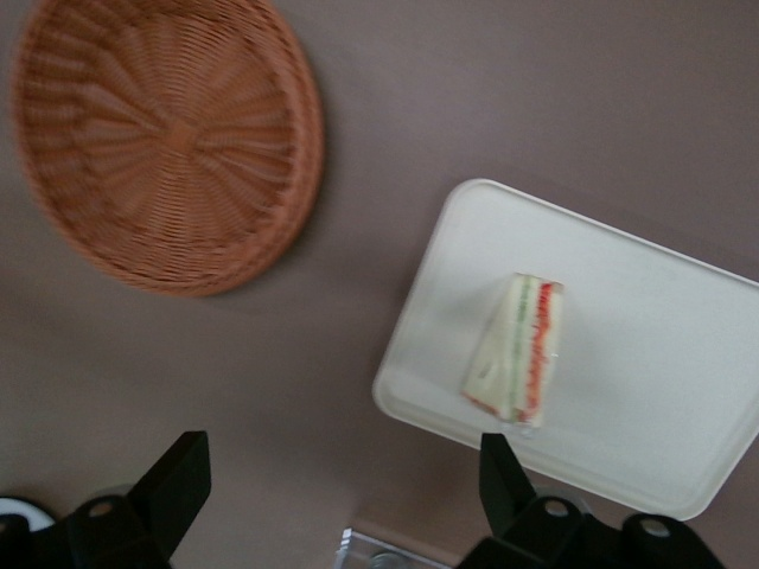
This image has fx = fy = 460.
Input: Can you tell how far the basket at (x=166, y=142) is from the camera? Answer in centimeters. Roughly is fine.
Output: 45 cm
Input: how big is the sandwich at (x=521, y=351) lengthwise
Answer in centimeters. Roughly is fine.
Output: 14 cm
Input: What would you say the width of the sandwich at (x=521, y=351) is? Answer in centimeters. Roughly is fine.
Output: 7 cm
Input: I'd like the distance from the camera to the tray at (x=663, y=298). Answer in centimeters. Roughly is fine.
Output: 44 cm
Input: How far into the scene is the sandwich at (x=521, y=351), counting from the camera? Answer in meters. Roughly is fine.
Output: 0.44 m
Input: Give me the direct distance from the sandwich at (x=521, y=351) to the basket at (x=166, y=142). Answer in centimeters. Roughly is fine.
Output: 40 cm
